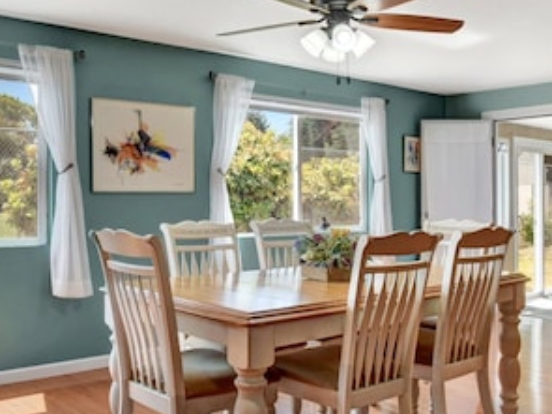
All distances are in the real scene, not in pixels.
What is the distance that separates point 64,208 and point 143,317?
2052 mm

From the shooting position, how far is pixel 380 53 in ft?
16.9

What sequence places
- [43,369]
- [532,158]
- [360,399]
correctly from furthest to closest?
[532,158] → [43,369] → [360,399]

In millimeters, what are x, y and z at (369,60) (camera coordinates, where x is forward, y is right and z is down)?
(5448, 782, -1230)

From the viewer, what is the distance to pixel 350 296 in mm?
2392

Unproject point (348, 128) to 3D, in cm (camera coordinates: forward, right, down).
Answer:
(643, 72, -78)

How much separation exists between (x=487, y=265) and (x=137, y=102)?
2.79 m

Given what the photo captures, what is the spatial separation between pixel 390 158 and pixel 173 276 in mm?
3800

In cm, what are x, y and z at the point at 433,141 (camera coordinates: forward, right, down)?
(686, 165, -69)

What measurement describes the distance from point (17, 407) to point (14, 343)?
2.10 ft

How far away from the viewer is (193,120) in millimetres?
4955

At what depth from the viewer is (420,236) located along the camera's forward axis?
2542mm

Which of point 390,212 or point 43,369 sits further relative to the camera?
point 390,212

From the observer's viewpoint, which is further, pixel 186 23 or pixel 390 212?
pixel 390 212

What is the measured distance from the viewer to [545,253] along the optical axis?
26.6ft

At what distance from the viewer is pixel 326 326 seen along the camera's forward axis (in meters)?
2.44

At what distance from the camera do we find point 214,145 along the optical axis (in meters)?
5.07

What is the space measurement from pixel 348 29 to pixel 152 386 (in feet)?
6.06

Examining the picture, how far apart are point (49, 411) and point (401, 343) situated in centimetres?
203

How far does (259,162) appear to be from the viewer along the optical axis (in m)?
5.62

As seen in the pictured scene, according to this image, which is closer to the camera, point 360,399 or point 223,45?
point 360,399

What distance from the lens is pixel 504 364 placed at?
3.40 metres

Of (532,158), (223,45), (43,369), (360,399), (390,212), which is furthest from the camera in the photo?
(532,158)
